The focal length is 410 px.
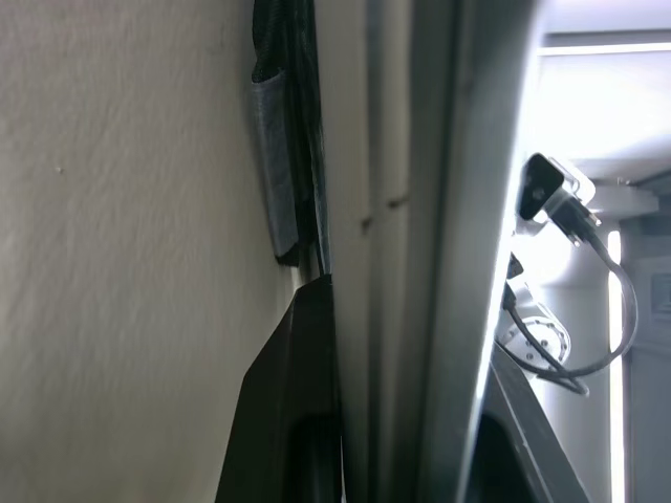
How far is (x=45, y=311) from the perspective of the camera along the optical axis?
0.222 ft

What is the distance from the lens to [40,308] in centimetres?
6.7

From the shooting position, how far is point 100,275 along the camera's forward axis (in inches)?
3.15

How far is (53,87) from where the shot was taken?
0.07m

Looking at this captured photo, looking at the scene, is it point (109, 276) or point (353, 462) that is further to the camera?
point (109, 276)

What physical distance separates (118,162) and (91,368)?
42mm

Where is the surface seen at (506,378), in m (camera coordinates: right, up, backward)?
(0.028, -0.020, -0.065)

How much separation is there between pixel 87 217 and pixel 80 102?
0.02 meters

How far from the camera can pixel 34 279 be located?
0.07 meters

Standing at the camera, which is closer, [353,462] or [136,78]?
[353,462]

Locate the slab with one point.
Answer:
(398, 210)

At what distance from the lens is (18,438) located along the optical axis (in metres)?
0.06

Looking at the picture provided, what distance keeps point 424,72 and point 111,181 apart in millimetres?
69

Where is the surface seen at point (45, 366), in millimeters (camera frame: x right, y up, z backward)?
(-49, -19, -67)

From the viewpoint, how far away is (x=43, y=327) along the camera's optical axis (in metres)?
0.07

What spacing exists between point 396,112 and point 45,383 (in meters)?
0.07

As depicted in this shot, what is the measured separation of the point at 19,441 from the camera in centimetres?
6.3
